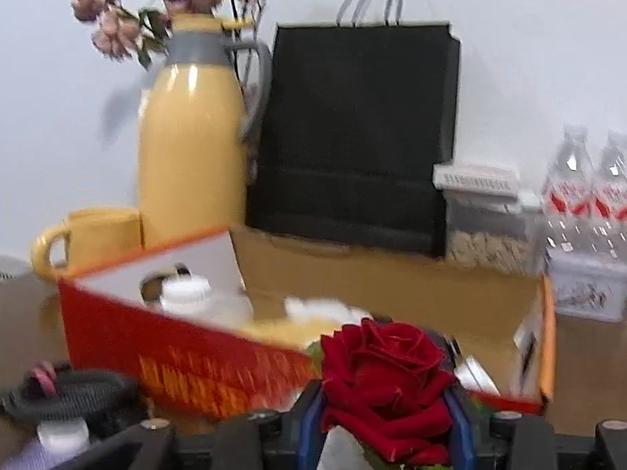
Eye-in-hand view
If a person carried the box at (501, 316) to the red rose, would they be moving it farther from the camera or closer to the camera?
closer

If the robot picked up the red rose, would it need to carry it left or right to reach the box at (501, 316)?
right

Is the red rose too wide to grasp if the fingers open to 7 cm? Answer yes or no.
no

